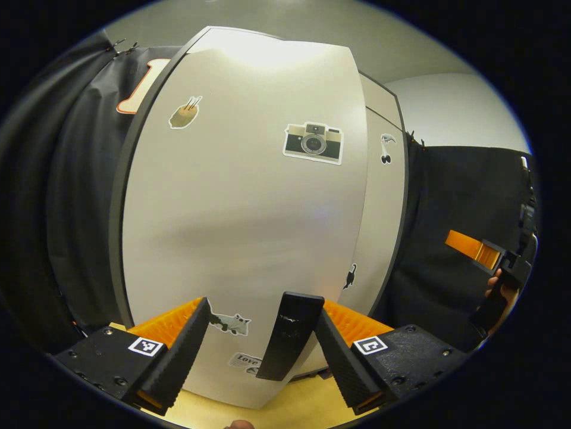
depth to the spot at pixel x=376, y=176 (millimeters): 314
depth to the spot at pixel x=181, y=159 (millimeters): 148
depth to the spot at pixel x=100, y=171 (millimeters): 329
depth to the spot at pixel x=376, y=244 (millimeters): 327
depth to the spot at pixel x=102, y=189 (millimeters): 342
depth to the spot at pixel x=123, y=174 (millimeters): 145
